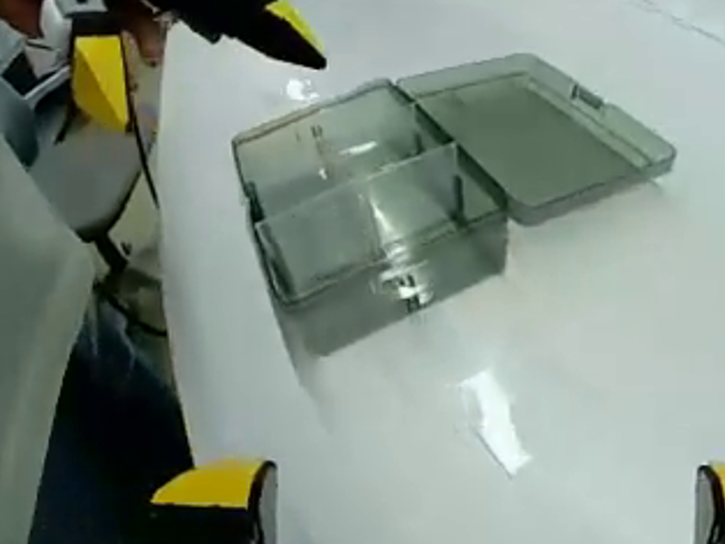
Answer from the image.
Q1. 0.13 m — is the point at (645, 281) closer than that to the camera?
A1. no

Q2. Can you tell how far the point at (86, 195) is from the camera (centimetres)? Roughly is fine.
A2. 94 cm.

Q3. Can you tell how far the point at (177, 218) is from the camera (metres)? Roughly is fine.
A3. 0.35 m from the camera.

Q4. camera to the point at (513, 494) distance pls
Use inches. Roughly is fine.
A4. Estimated at 7 in.

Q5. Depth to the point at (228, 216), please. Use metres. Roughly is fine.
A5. Its depth is about 0.34 m.

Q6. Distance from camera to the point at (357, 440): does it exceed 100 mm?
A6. yes

